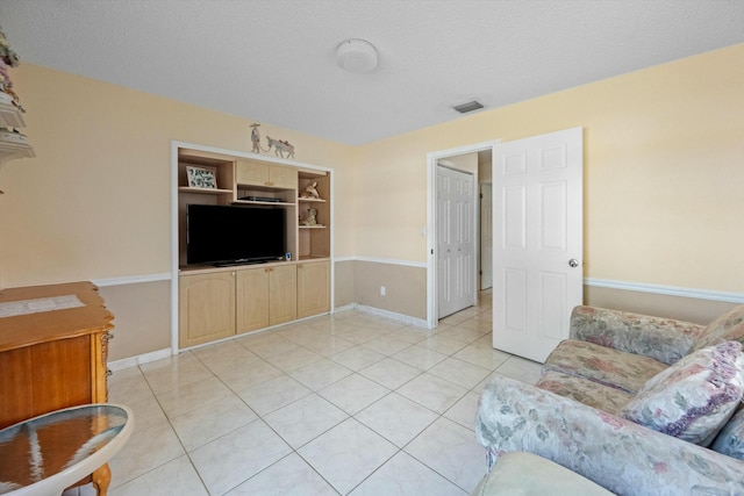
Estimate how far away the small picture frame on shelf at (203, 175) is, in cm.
314.4
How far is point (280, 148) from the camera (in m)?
3.646
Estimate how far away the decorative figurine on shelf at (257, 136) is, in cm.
341.6
